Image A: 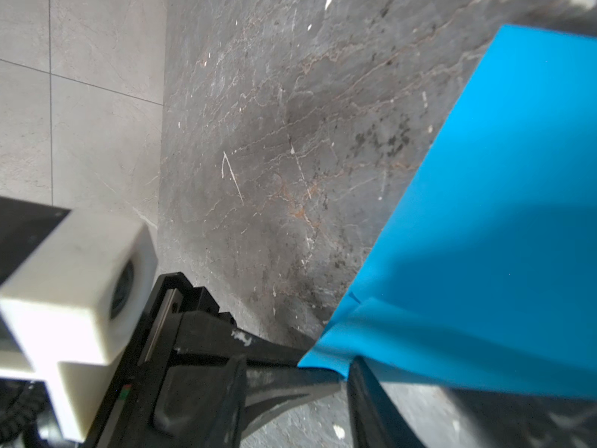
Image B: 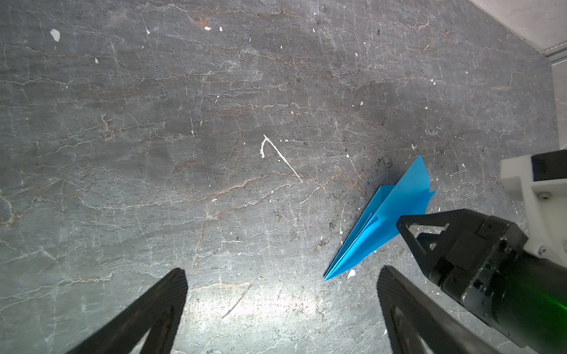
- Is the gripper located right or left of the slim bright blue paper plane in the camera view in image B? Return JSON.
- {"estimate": "left"}
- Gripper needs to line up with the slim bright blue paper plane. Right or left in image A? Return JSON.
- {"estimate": "right"}
